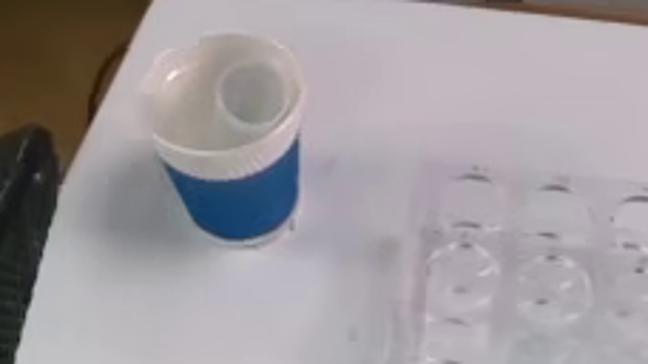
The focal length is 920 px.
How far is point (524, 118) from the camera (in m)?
0.519
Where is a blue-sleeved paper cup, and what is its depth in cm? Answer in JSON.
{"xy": [225, 83], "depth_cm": 44.1}
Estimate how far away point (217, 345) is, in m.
0.450
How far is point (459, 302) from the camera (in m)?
0.391
